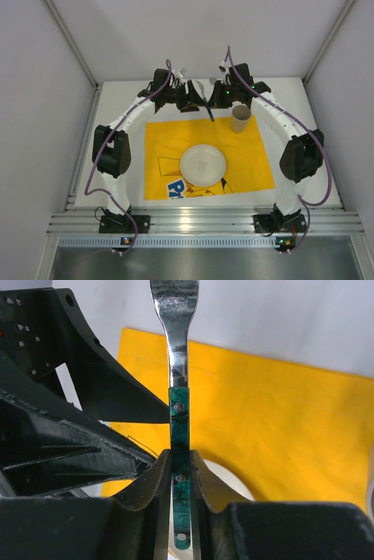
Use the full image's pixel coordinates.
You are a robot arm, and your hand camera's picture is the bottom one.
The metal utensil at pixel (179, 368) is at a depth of 5.1 in.
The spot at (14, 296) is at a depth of 5.1 in.
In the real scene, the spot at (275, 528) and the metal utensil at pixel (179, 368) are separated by 4.3 in, point to point.
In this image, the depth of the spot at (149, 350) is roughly 15.6 in.
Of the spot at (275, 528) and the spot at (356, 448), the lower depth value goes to the spot at (275, 528).
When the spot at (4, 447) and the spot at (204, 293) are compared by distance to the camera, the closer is the spot at (4, 447).
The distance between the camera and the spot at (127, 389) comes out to 6.8 in.
